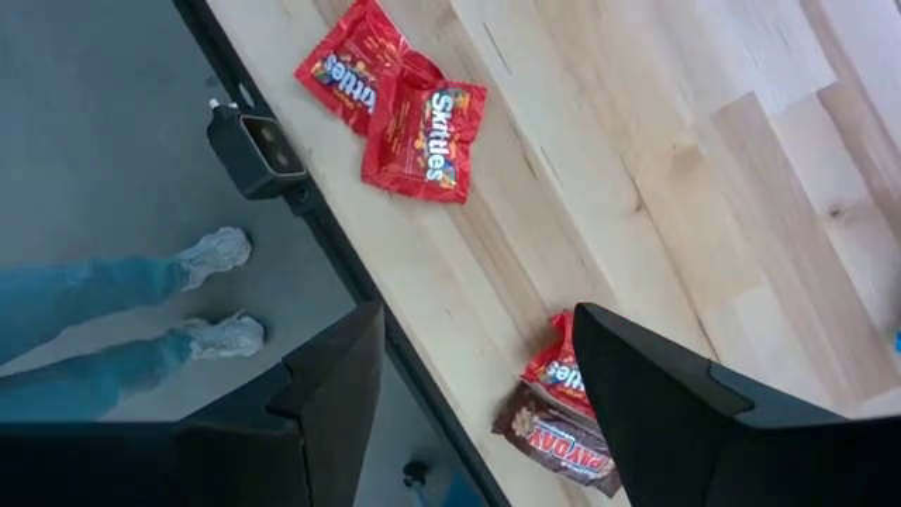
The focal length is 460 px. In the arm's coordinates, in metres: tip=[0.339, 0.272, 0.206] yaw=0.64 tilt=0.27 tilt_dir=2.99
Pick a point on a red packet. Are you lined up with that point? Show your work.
Red packet: at (352, 62)
Where the gripper would land: (522, 227)
Gap right in the image: about -0.111 m
Gap up in the image: about 0.106 m
Image right, in the arm's axes = (cos(yaw), sin(yaw)) = (cos(0.64), sin(0.64)) = (0.802, 0.597)
Image up, in the arm's axes = (-sin(yaw), cos(yaw)) = (-0.597, 0.802)
Move = gap right * image right + gap up * image up = -0.111 * (0.802, 0.597) + 0.106 * (-0.597, 0.802) = (-0.152, 0.019) m
Goal = tip + move = (0.339, 0.272) + (-0.152, 0.019) = (0.187, 0.291) m
Length of the move = sqrt((-0.152)^2 + 0.019^2) = 0.153 m
Lined up (within 0.02 m)? 0.153 >= 0.02, so no
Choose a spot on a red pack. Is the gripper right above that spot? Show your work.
Red pack: at (430, 107)
Where the gripper would land: (522, 227)
Gap right in the image: about -0.058 m
Gap up in the image: about 0.076 m
Image right, in the arm's axes = (cos(yaw), sin(yaw)) = (cos(0.64), sin(0.64)) = (0.802, 0.597)
Image up, in the arm's axes = (-sin(yaw), cos(yaw)) = (-0.597, 0.802)
Move = gap right * image right + gap up * image up = -0.058 * (0.802, 0.597) + 0.076 * (-0.597, 0.802) = (-0.092, 0.026) m
Goal = tip + move = (0.339, 0.272) + (-0.092, 0.026) = (0.247, 0.298) m
Length of the move = sqrt((-0.092)^2 + 0.026^2) = 0.096 m
Lined up (within 0.02 m)? 0.096 >= 0.02, so no
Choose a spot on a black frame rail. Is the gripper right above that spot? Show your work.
Black frame rail: at (307, 204)
Where the gripper would land: (522, 227)
Gap right in the image: about -0.148 m
Gap up in the image: about 0.013 m
Image right, in the arm's axes = (cos(yaw), sin(yaw)) = (cos(0.64), sin(0.64)) = (0.802, 0.597)
Image up, in the arm's axes = (-sin(yaw), cos(yaw)) = (-0.597, 0.802)
Move = gap right * image right + gap up * image up = -0.148 * (0.802, 0.597) + 0.013 * (-0.597, 0.802) = (-0.126, -0.078) m
Goal = tip + move = (0.339, 0.272) + (-0.126, -0.078) = (0.213, 0.194) m
Length of the move = sqrt((-0.126)^2 + (-0.078)^2) = 0.148 m
Lined up (within 0.02 m)? 0.148 >= 0.02, so no
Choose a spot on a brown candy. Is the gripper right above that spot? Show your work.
Brown candy: at (537, 424)
Where the gripper would land: (522, 227)
Gap right in the image: about 0.015 m
Gap up in the image: about -0.130 m
Image right, in the arm's axes = (cos(yaw), sin(yaw)) = (cos(0.64), sin(0.64)) = (0.802, 0.597)
Image up, in the arm's axes = (-sin(yaw), cos(yaw)) = (-0.597, 0.802)
Move = gap right * image right + gap up * image up = 0.015 * (0.802, 0.597) + (-0.130) * (-0.597, 0.802) = (0.090, -0.095) m
Goal = tip + move = (0.339, 0.272) + (0.090, -0.095) = (0.429, 0.177) m
Length of the move = sqrt(0.090^2 + (-0.095)^2) = 0.131 m
Lined up (within 0.02 m)? 0.131 >= 0.02, so no
